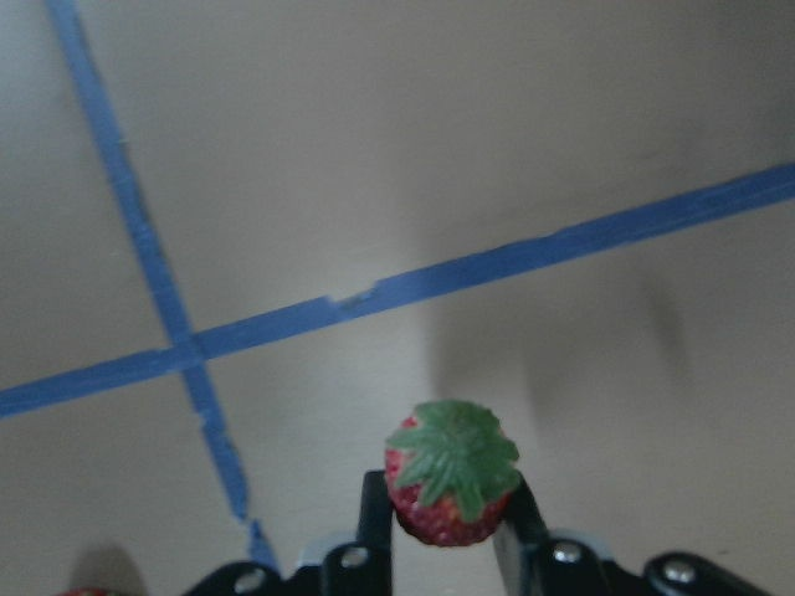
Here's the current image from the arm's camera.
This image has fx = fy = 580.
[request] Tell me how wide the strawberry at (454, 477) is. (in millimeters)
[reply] About 30 mm.
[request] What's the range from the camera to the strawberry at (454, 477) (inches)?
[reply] The camera is 4.9 in from the strawberry at (454, 477).
